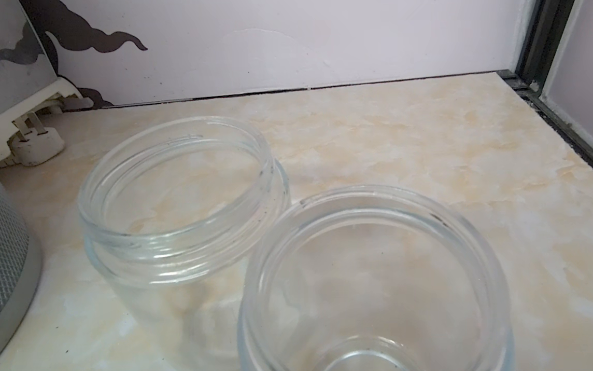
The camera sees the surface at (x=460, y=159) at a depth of 311 millimetres.
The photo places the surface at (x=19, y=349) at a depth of 219 millimetres.
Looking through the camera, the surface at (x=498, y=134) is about 334 millimetres away.
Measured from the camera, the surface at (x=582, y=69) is 382 millimetres away.
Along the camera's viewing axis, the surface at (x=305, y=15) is 450 millimetres out.
